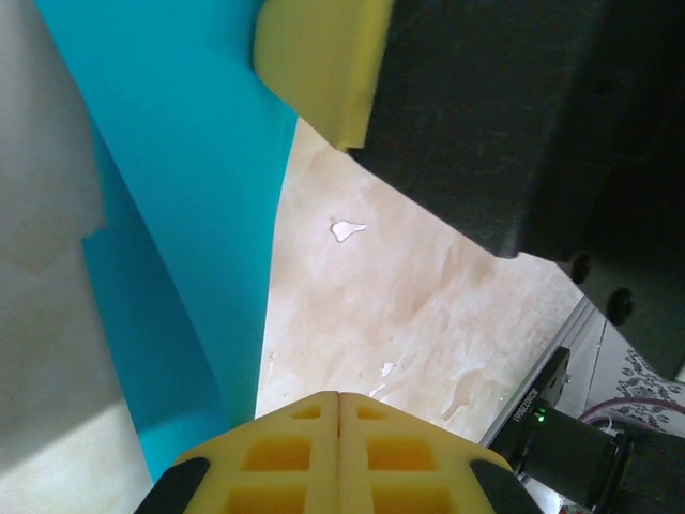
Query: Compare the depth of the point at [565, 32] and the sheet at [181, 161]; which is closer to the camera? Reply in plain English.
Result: I'd say the point at [565, 32].
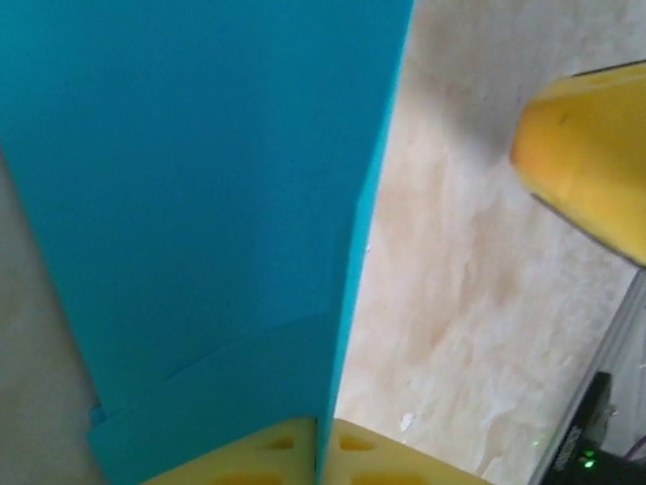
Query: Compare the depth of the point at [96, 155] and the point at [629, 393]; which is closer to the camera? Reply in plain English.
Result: I'd say the point at [96, 155].
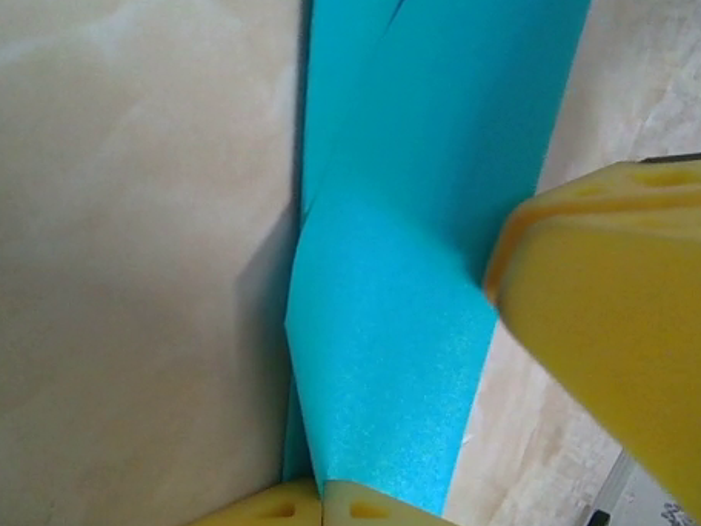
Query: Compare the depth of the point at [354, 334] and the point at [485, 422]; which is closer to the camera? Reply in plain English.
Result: I'd say the point at [354, 334].
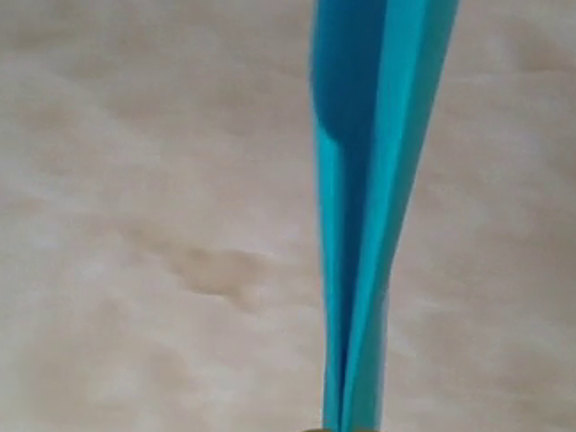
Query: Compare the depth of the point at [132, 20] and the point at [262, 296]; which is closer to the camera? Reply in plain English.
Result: I'd say the point at [262, 296].
